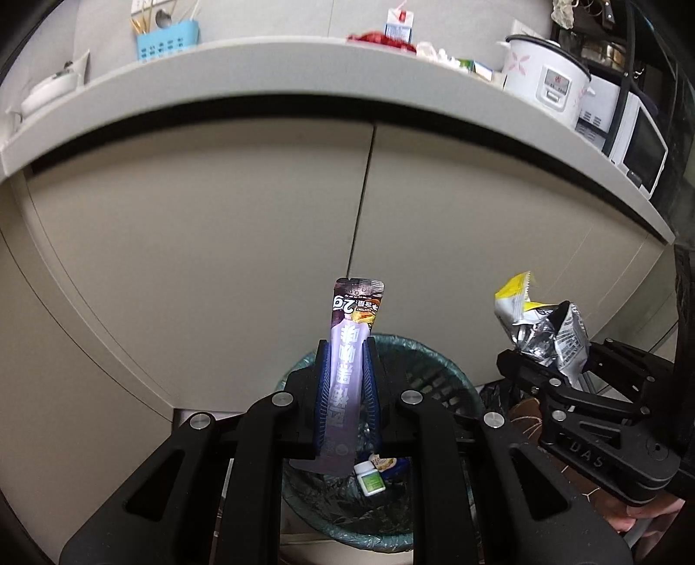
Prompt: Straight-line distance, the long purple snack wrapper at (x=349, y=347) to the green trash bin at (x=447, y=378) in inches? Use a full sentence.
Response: The long purple snack wrapper at (x=349, y=347) and the green trash bin at (x=447, y=378) are 11.3 inches apart.

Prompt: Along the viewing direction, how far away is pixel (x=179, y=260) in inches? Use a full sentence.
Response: The range from the camera to pixel (x=179, y=260) is 9.6 inches.

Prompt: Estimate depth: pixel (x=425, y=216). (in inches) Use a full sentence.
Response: From the lens, pixel (x=425, y=216) is about 9.8 inches away.

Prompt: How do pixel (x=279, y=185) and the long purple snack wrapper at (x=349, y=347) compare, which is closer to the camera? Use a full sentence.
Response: Looking at pixel (x=279, y=185) and the long purple snack wrapper at (x=349, y=347), what sits nearer the lens is the long purple snack wrapper at (x=349, y=347).

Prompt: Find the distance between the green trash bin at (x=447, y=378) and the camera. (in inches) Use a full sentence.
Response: The depth of the green trash bin at (x=447, y=378) is 13.8 inches.

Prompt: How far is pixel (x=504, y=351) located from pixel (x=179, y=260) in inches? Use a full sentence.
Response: Measured in 3D, the distance from pixel (x=504, y=351) to pixel (x=179, y=260) is 11.8 inches.

